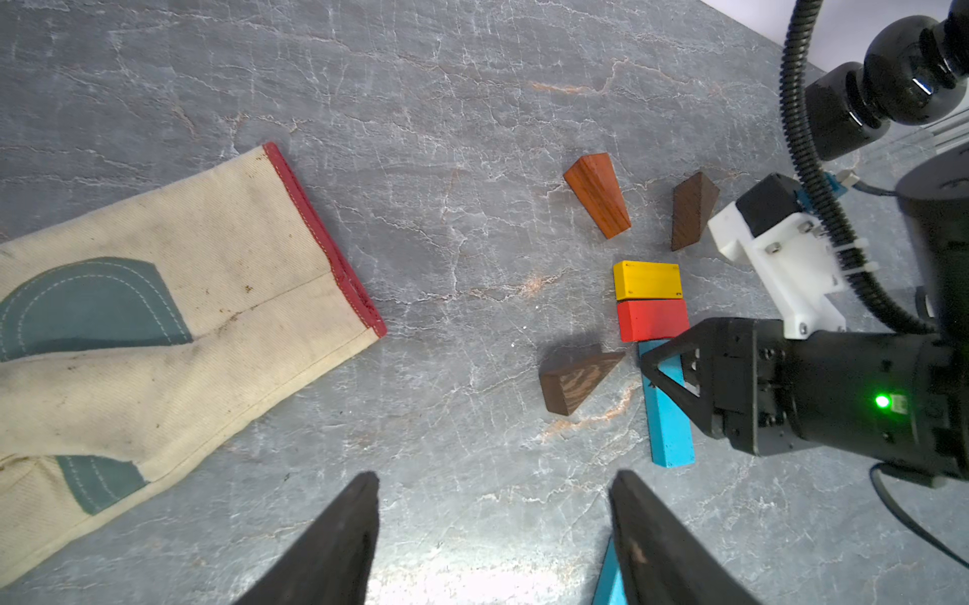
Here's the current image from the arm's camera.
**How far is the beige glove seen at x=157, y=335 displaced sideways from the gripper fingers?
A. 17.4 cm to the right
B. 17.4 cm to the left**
B

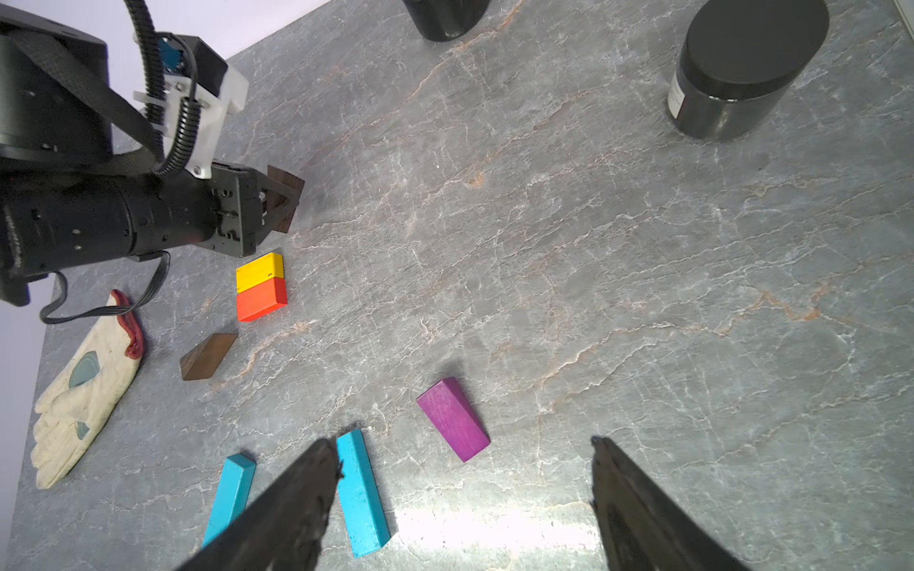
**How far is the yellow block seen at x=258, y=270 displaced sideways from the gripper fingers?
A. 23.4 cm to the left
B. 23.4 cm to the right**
A

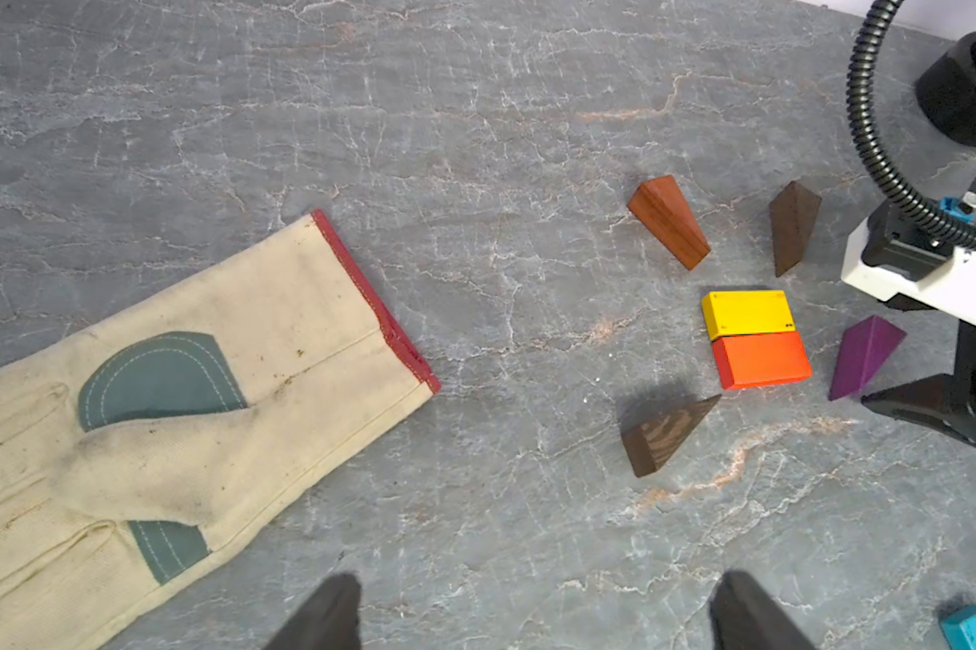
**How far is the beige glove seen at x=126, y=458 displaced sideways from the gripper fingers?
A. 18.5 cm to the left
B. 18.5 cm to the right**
A

